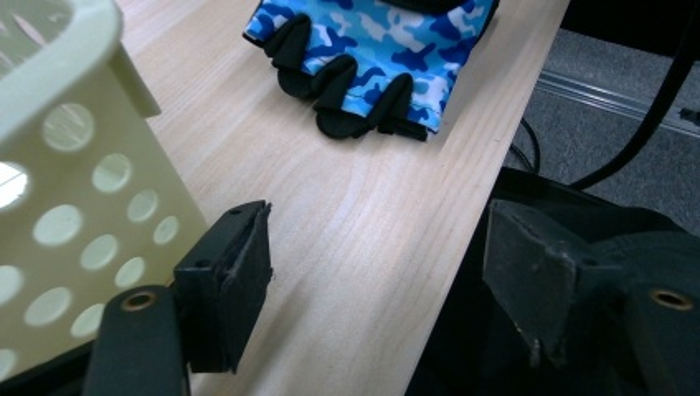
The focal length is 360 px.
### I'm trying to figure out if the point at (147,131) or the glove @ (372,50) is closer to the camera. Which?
the point at (147,131)

